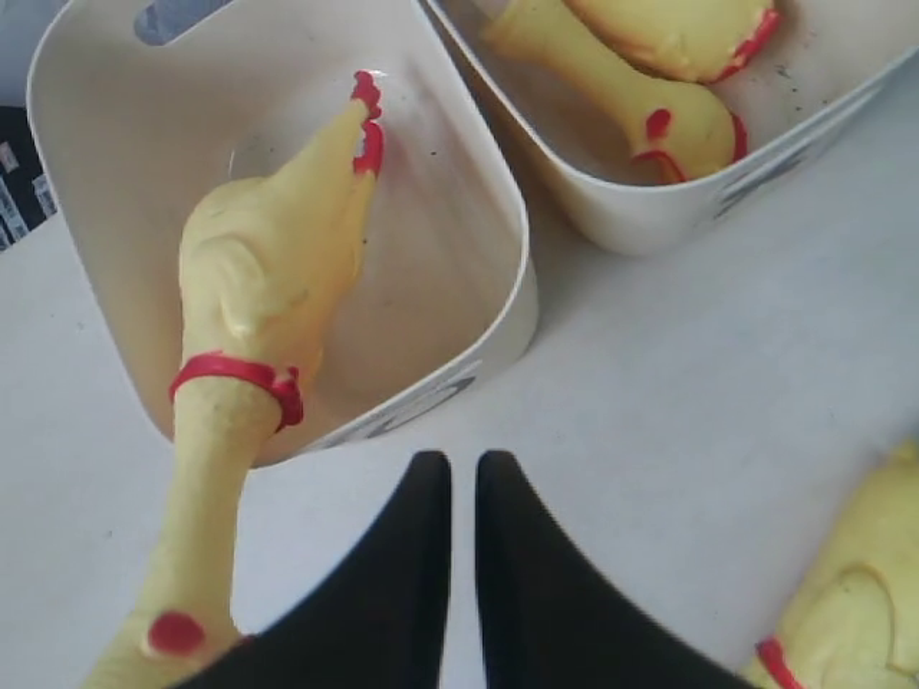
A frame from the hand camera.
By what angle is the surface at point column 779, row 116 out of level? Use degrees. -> about 4 deg
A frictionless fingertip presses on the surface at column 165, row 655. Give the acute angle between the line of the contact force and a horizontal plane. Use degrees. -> about 48 deg
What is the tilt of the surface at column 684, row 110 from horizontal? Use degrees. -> about 25 deg
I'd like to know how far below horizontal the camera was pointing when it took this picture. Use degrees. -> about 76 deg
